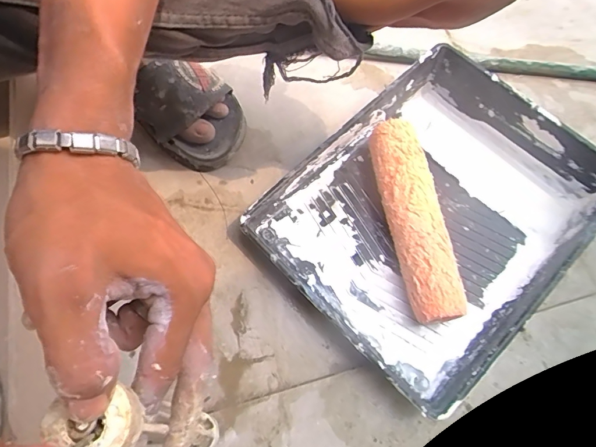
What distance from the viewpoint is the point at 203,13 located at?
0.857 ft

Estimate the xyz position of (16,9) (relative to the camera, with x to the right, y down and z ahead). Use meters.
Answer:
(-0.179, -0.136, 0.256)

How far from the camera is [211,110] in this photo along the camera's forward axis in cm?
51.5

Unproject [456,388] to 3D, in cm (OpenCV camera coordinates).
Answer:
(15.0, 15.6, 37.9)

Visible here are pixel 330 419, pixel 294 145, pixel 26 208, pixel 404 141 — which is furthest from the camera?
pixel 294 145

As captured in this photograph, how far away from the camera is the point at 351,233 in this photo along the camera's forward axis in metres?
0.46

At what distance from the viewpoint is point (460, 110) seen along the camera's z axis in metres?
0.56

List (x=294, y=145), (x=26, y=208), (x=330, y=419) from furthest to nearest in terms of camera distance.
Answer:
(x=294, y=145)
(x=330, y=419)
(x=26, y=208)

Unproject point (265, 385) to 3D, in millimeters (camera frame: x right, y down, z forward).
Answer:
(-33, 164, 406)

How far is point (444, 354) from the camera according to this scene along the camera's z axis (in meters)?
0.41

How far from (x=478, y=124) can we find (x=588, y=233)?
0.20m

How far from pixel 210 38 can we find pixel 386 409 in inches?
14.73

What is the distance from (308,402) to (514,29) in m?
0.74

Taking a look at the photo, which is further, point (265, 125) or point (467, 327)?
point (265, 125)

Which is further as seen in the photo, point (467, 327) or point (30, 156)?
point (467, 327)

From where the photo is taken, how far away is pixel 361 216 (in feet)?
1.55

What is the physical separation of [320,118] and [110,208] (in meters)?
0.42

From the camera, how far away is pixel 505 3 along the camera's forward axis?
0.27 m

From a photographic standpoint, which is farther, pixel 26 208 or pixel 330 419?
pixel 330 419

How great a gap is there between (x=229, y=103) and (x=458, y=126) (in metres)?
0.32

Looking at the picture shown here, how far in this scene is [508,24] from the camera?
2.403 ft

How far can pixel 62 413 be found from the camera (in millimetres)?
166

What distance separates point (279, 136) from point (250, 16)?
275 millimetres
